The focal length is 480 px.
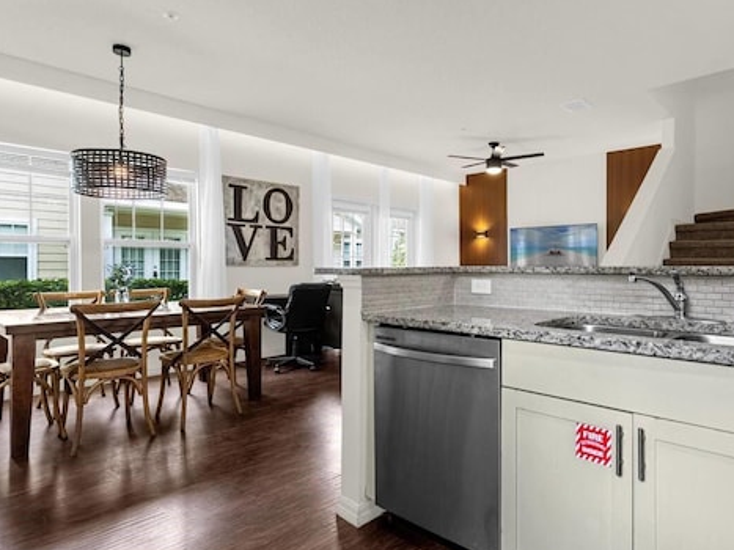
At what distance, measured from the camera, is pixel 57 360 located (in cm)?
370

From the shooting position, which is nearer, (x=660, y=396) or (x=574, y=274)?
(x=660, y=396)

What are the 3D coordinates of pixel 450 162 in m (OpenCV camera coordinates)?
(1.39, -1.85, 7.70)

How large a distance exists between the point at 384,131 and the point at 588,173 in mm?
3337

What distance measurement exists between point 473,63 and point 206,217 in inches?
128

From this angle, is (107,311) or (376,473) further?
(107,311)

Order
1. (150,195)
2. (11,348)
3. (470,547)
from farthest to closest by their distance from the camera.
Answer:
(150,195) > (11,348) > (470,547)

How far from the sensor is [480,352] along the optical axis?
5.42ft

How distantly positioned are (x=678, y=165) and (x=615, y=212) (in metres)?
2.21

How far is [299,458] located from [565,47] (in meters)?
3.42

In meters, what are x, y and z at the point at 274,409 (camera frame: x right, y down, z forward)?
(-0.71, 1.06, 3.86)

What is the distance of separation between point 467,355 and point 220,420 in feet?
8.21

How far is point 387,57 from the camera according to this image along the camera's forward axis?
3746mm

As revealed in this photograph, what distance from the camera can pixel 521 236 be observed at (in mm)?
7747

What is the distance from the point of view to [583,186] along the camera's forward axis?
22.9 feet

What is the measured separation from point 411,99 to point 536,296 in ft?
10.5

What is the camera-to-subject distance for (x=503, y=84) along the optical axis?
4218mm

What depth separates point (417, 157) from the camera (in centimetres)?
741

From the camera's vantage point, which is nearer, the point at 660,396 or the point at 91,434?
the point at 660,396

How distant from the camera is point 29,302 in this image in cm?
456

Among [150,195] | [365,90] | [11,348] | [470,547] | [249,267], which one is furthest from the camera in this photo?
[249,267]

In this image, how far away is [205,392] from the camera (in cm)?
444

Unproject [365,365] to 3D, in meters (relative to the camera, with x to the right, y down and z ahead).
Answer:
(0.00, 0.40, 2.11)
